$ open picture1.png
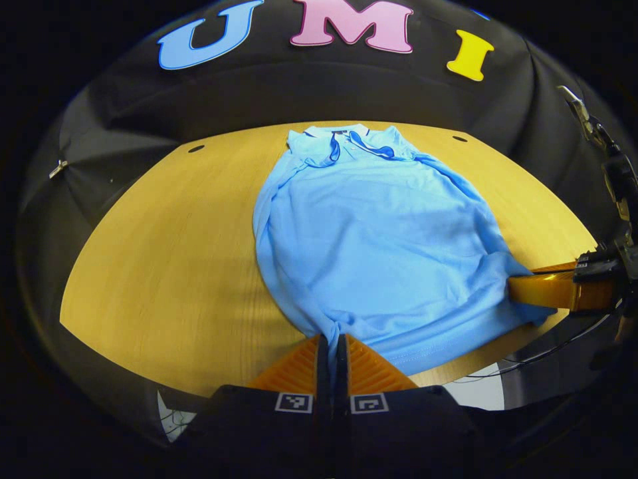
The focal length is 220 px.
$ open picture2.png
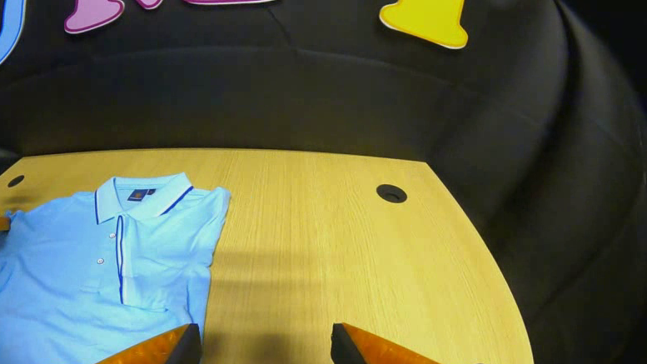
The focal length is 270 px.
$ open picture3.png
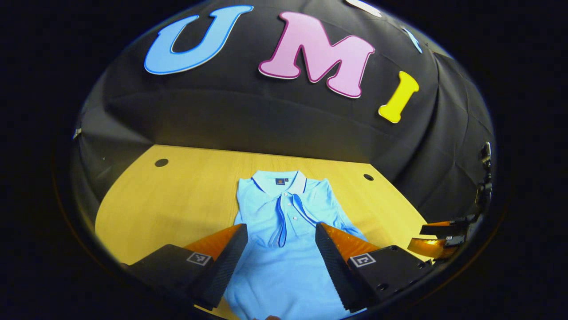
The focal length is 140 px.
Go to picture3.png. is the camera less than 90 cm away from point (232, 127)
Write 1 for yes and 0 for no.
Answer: 1
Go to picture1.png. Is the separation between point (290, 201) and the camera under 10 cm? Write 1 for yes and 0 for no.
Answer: 0
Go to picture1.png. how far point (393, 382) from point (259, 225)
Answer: 21.1 cm.
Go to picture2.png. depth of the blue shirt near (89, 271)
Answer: 20.9 cm.
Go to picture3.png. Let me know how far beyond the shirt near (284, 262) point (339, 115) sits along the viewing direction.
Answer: 23.9 cm.
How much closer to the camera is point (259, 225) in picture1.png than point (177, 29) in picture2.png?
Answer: 6.1 cm.
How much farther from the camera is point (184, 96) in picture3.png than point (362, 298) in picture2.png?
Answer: 5.0 cm.
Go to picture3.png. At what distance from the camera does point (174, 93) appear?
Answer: 28.0 cm.
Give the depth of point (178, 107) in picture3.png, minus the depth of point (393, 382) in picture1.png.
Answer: 24.8 cm.
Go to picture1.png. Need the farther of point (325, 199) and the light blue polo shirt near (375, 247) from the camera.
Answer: Point (325, 199).
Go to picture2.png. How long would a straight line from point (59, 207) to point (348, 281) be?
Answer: 47.3 cm.
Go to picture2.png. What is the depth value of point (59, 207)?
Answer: 28.1 cm.
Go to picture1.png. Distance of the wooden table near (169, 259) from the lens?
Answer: 20.6 cm.
